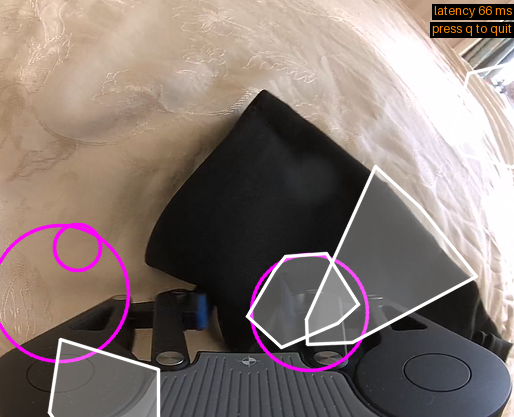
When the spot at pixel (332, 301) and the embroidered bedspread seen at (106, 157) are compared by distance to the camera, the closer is the spot at pixel (332, 301).
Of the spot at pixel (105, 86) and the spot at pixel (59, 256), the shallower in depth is the spot at pixel (59, 256).
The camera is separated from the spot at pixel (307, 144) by 15.9 centimeters.
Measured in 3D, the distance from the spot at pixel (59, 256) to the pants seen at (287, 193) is 12.8 centimeters.
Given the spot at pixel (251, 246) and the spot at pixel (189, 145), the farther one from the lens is the spot at pixel (189, 145).
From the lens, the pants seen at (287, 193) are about 14.4 centimeters away.
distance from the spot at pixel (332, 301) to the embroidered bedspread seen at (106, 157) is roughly 13.8 centimeters
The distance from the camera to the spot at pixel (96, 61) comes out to 13.9 centimeters.
